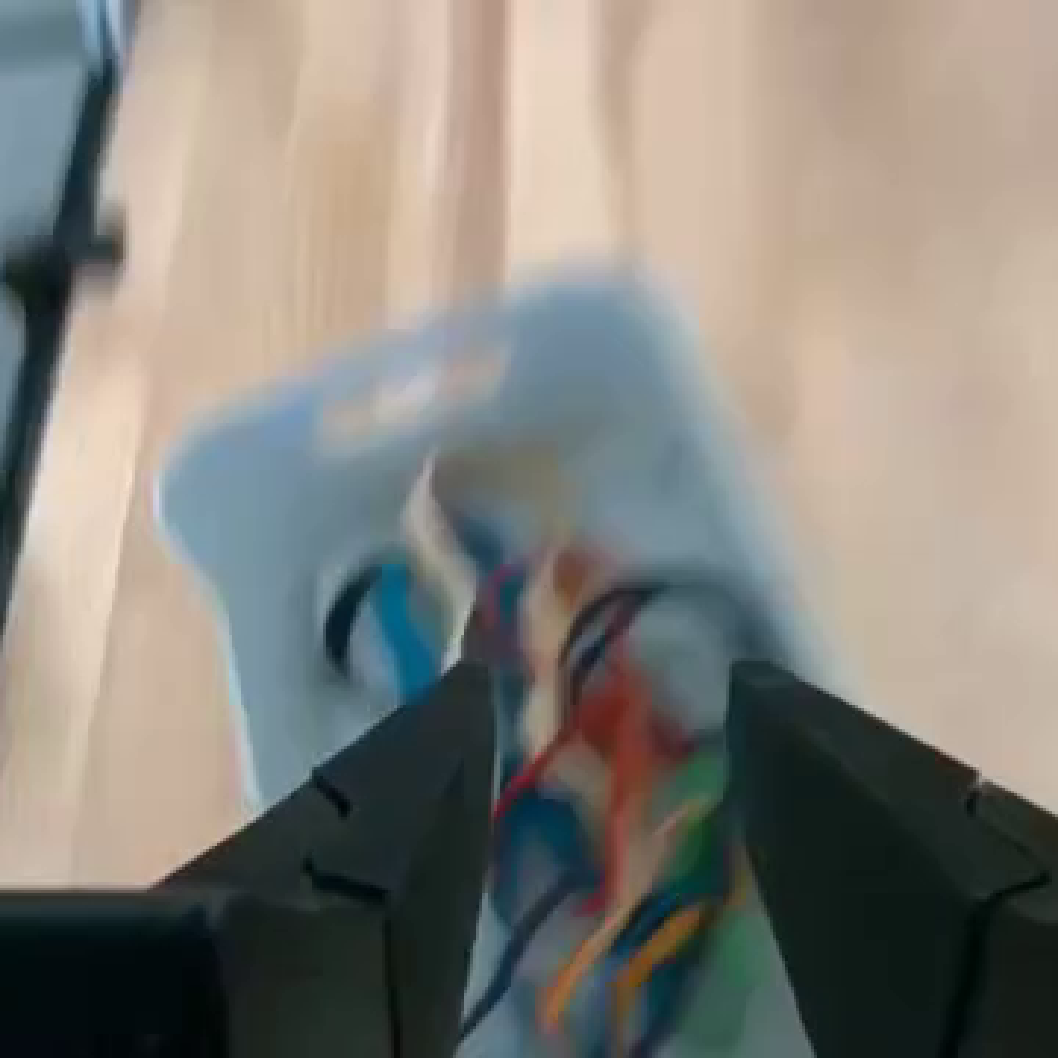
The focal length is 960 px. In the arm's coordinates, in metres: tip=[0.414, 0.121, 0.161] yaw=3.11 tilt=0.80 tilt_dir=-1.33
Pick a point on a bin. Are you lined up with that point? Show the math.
Bin: at (451, 442)
Where the gripper would land, going straight down: (717, 836)
Offset right in the image ≈ -0.068 m
Offset up in the image ≈ 0.110 m
Image right, in the arm's axes = (cos(yaw), sin(yaw)) = (cos(3.11), sin(3.11)) = (-1.000, 0.032)
Image up, in the arm's axes = (-sin(yaw), cos(yaw)) = (-0.032, -1.000)
Move = offset right * image right + offset up * image up = -0.068 * (-1.000, 0.032) + 0.110 * (-0.032, -1.000) = (0.064, -0.112) m
New position = tip + move = (0.414, 0.121) + (0.064, -0.112) = (0.478, 0.009) m
Distance to move = sqrt(0.064^2 + (-0.112)^2) = 0.129 m
Lined up (within 0.02 m)? 0.129 >= 0.02, so no
